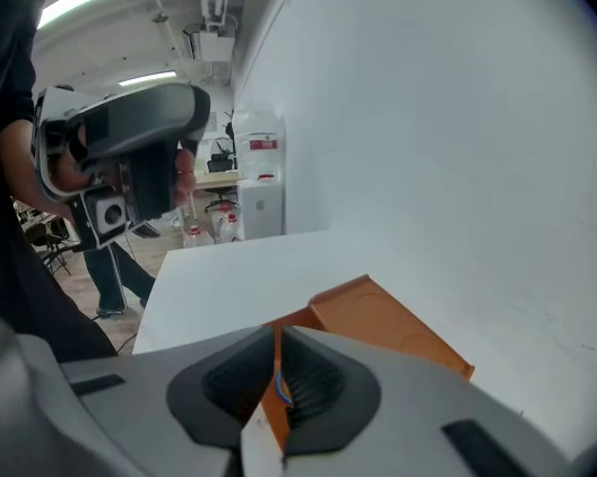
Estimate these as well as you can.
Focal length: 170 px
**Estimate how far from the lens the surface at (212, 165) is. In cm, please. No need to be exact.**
288 cm.

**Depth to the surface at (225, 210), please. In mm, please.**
1490 mm.

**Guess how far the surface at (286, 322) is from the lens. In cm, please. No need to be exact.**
24 cm.

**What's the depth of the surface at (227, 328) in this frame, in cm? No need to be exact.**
26 cm.

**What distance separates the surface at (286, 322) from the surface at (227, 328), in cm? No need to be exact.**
11 cm.

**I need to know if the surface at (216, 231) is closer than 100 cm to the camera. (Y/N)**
N.

